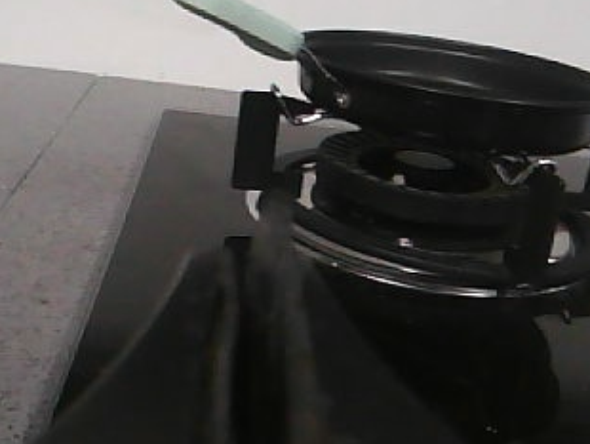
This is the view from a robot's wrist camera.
the surface at [96, 273] vs the surface at [284, 288] nearer: the surface at [284, 288]
depth gap the surface at [48, 73] vs the surface at [535, 311]: 30.6 cm
camera range to the surface at [69, 25]: 71.7 cm
distance camera to the surface at [307, 23]: 72.6 cm
